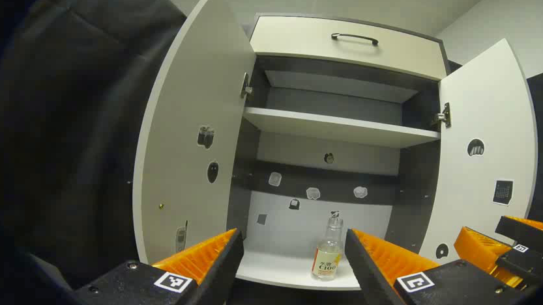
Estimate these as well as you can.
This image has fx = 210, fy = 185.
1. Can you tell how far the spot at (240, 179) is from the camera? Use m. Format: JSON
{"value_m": 0.534}
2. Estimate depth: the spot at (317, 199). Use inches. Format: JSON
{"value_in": 25.1}
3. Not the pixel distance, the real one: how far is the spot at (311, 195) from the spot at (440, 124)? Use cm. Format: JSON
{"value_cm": 44.7}
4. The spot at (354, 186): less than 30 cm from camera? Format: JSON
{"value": false}
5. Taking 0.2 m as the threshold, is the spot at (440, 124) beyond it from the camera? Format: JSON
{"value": true}
